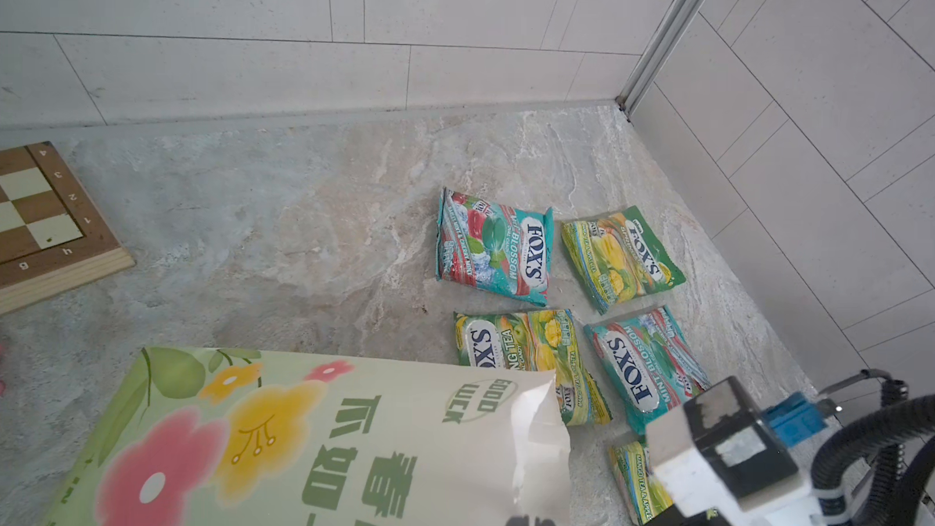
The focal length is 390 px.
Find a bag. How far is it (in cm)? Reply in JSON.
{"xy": [493, 241], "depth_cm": 48.6}
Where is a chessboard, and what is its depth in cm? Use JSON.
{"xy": [64, 234], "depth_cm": 31.3}
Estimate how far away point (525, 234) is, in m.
0.515
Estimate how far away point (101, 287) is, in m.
0.332
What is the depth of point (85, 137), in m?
0.380
